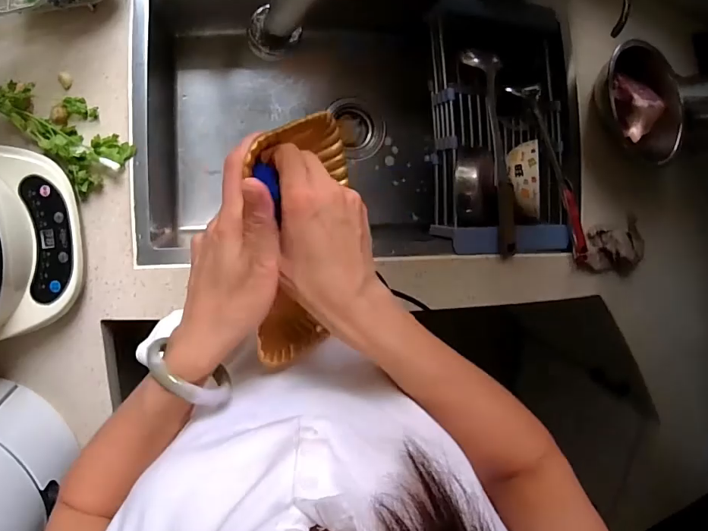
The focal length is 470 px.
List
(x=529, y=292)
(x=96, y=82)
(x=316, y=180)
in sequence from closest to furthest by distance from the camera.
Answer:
(x=316, y=180) < (x=96, y=82) < (x=529, y=292)

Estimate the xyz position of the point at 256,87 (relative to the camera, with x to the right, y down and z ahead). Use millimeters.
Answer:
(-160, -310, 755)

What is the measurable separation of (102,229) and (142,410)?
1.078 feet

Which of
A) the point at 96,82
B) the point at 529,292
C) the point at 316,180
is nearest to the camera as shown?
the point at 316,180

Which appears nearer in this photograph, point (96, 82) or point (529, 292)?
point (96, 82)

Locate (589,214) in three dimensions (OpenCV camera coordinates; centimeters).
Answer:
(39.9, -8.1, 71.0)

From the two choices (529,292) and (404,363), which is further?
(529,292)

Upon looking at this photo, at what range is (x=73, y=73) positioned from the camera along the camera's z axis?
493 mm

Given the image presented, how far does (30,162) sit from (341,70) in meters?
0.665

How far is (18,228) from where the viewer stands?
451 mm

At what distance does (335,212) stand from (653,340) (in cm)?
84.5

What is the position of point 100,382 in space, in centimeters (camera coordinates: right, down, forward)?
(-34.7, 16.8, 56.8)

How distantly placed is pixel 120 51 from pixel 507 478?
64.2 centimetres

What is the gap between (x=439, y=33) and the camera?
0.638 m

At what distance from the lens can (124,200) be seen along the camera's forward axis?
1.782 feet

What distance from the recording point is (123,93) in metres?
0.518

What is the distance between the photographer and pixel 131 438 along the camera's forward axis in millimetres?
303

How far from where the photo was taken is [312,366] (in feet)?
1.313

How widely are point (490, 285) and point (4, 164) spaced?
696 mm

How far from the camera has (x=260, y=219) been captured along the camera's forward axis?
28.3 centimetres

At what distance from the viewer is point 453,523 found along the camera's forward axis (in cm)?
20.9

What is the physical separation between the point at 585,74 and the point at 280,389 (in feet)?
2.241
